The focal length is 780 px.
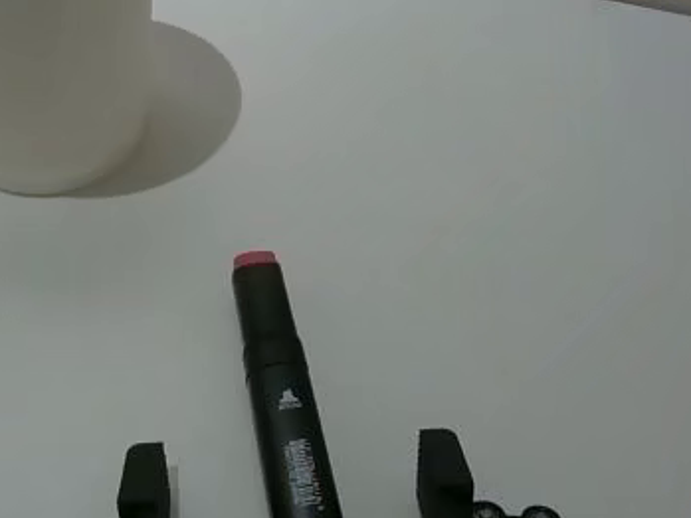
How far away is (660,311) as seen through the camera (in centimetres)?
22.7

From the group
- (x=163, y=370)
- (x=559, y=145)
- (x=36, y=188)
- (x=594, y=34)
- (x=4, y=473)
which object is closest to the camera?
(x=4, y=473)

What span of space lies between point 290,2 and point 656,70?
139mm

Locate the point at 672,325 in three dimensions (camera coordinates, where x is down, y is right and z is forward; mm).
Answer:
(18, 90, 224)

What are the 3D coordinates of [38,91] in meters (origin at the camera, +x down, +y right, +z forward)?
(-0.043, -0.080, 0.195)

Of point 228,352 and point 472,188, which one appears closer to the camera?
point 228,352

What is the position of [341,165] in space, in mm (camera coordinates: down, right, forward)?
(-30, -2, 248)

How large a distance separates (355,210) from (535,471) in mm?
90

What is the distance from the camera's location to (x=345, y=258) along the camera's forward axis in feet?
0.740

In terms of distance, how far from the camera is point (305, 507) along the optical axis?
0.560 feet

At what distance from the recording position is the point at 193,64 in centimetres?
27.2

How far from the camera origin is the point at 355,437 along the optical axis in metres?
0.194

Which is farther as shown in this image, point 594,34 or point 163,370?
point 594,34

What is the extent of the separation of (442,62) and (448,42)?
0.013 metres

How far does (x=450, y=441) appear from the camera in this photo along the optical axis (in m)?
0.166

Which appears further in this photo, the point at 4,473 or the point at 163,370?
the point at 163,370

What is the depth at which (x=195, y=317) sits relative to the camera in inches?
8.28

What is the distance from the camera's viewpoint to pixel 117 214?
229 millimetres

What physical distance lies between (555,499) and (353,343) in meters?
0.062

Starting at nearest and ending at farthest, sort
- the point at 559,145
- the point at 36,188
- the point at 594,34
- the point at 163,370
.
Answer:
1. the point at 163,370
2. the point at 36,188
3. the point at 559,145
4. the point at 594,34

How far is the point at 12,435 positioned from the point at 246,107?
13.0 centimetres

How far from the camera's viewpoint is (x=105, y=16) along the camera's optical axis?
18.8 cm
